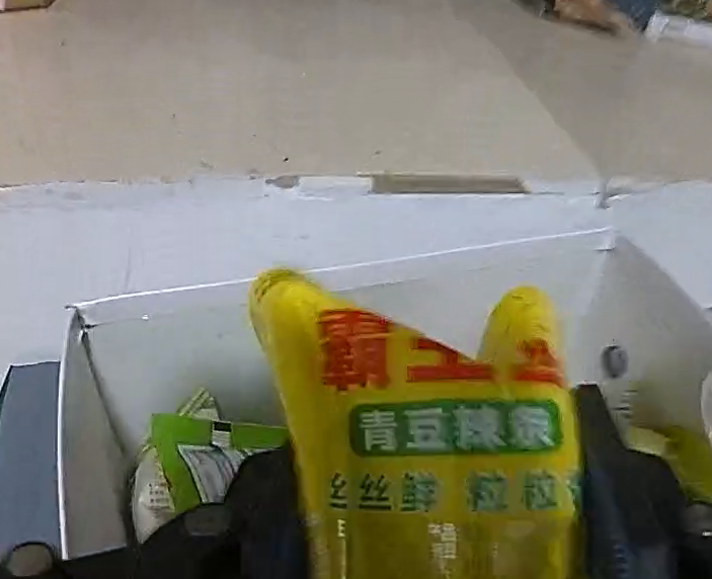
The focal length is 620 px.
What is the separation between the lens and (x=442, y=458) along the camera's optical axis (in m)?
0.10

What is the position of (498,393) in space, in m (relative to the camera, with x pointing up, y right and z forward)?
(-0.018, 0.025, 0.106)

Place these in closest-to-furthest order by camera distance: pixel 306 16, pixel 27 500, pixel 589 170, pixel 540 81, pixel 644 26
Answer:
pixel 27 500 < pixel 589 170 < pixel 540 81 < pixel 306 16 < pixel 644 26

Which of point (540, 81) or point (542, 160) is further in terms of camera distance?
point (540, 81)

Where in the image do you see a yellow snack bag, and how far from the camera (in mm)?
(458, 552), 93 mm

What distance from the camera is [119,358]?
277 millimetres

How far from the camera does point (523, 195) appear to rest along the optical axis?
0.34 meters

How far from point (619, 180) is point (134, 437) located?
0.32 metres

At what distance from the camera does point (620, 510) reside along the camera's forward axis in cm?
8.4

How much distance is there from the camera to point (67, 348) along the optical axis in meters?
0.23

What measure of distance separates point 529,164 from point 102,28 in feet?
1.22

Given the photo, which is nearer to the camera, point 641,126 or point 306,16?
point 641,126

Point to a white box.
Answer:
(357,288)

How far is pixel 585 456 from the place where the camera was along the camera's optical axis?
0.10m

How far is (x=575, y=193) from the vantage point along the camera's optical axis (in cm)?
34.8

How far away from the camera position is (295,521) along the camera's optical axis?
0.09 metres

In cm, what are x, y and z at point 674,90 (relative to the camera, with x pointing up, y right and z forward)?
(17.5, 27.8, 47.9)

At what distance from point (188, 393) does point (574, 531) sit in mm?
242

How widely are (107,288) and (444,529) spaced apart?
0.30 metres
